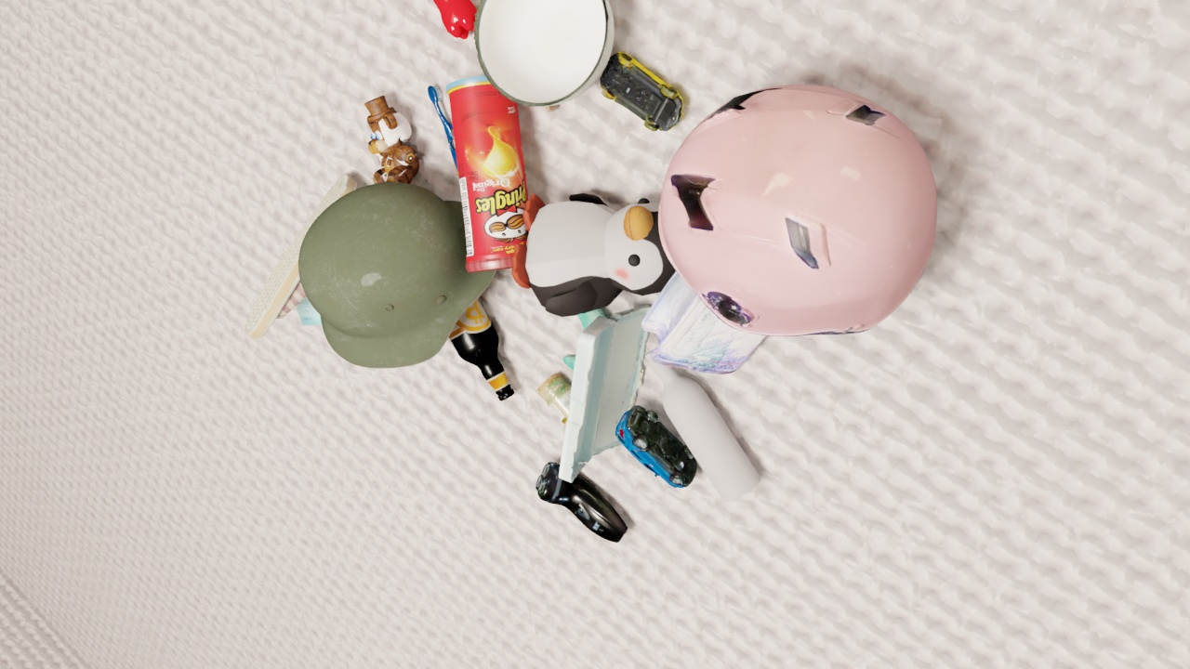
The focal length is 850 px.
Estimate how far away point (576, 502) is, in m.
1.11
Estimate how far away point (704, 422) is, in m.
0.98
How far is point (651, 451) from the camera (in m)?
1.01
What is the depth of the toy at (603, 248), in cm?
95.3
